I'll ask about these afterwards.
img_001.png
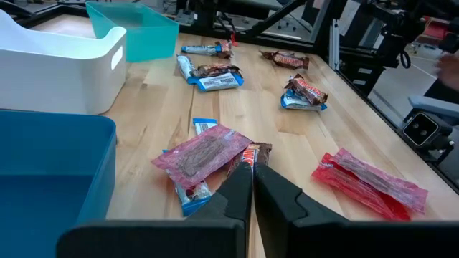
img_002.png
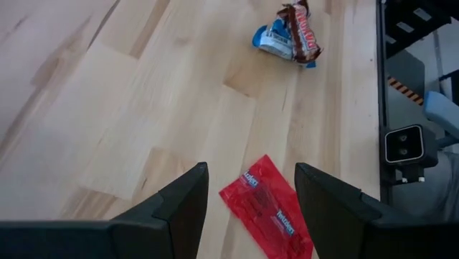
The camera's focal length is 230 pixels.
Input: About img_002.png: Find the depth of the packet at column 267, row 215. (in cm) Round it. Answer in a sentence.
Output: It's about 22 cm away.
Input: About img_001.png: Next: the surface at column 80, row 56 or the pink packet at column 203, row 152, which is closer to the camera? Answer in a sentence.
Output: The pink packet at column 203, row 152 is closer to the camera.
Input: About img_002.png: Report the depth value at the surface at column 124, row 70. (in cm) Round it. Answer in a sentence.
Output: The depth is 22 cm.
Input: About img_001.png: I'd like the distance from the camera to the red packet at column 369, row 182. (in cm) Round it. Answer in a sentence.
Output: The depth is 28 cm.
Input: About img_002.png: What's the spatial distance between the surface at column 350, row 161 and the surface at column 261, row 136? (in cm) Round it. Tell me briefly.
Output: Around 12 cm, point to point.
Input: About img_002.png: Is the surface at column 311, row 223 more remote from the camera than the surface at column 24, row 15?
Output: no
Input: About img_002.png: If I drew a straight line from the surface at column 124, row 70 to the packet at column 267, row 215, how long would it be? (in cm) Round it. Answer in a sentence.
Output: My estimate is 19 cm.
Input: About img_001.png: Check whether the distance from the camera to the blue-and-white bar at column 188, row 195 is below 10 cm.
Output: no
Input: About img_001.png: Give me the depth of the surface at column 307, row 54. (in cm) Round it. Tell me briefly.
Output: Looks like 70 cm.
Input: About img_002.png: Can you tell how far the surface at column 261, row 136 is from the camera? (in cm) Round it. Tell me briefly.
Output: 25 cm from the camera.
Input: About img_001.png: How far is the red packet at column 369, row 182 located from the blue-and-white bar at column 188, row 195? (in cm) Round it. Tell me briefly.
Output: 22 cm
